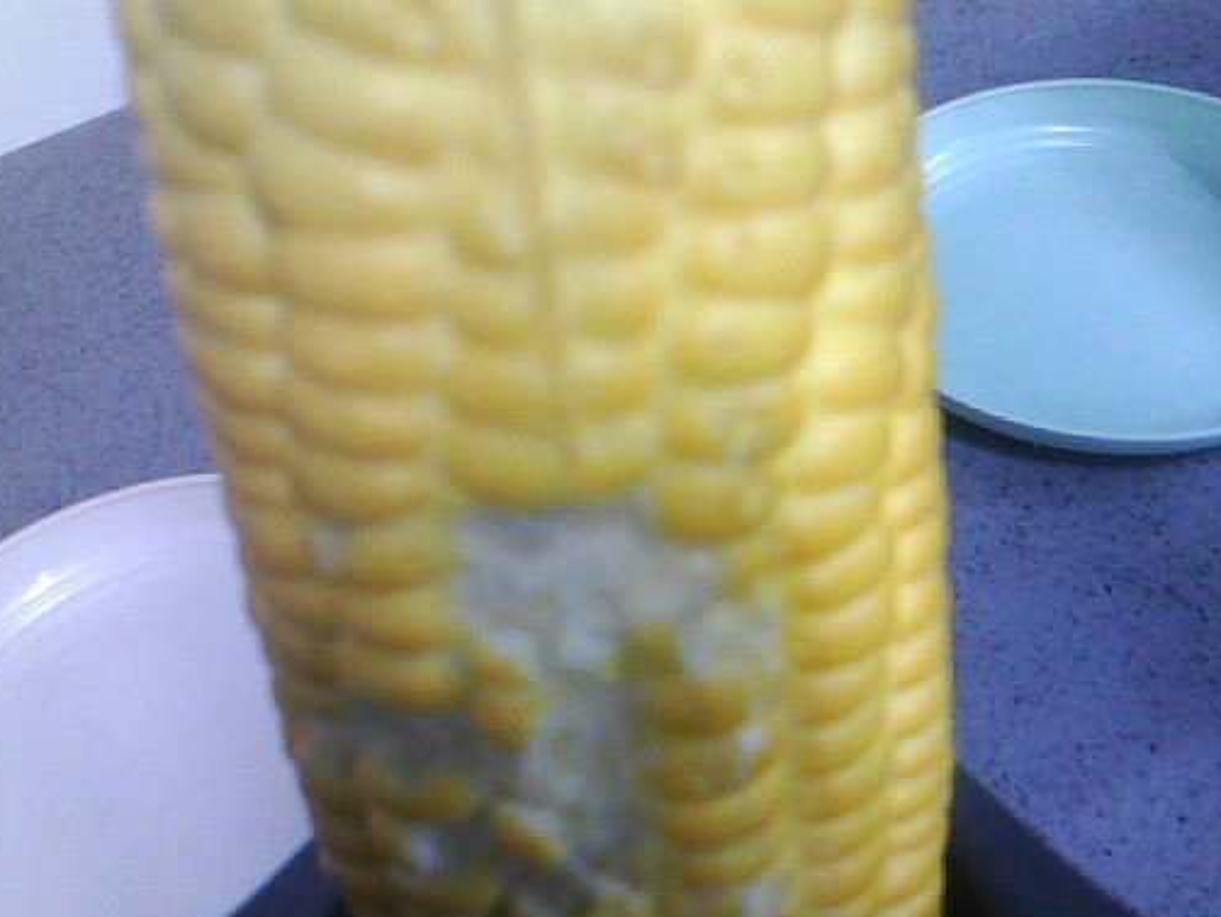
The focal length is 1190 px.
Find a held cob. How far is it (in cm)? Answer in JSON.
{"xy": [609, 560], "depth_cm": 7.0}
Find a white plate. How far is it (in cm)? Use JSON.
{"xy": [76, 755], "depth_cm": 36.8}
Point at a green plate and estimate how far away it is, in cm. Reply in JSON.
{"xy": [1146, 254], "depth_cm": 45.4}
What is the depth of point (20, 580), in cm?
39.8
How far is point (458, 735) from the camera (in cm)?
7.5
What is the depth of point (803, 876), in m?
0.081
